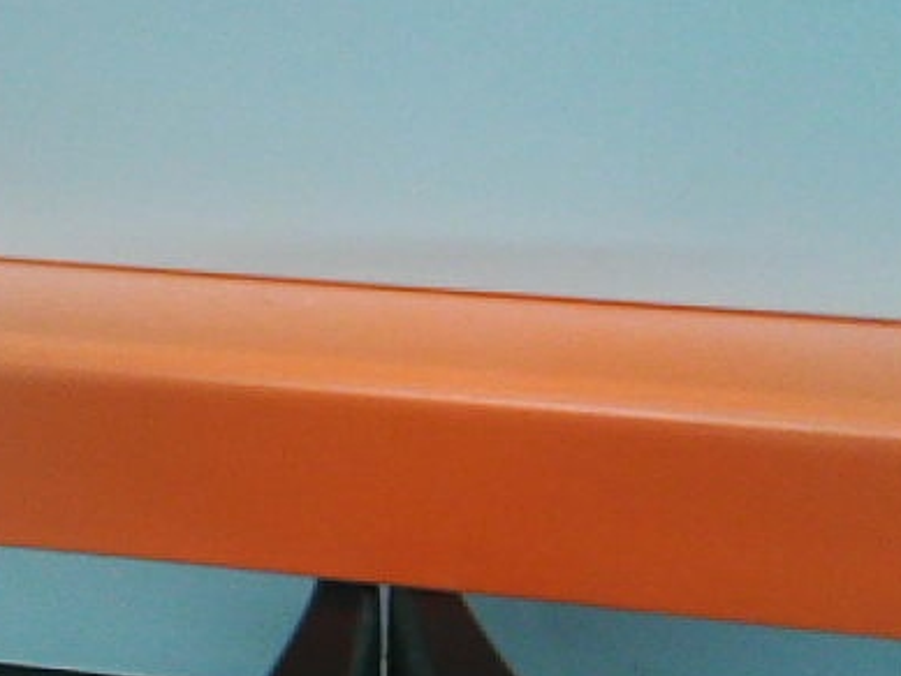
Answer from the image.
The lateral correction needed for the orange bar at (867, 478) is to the right.
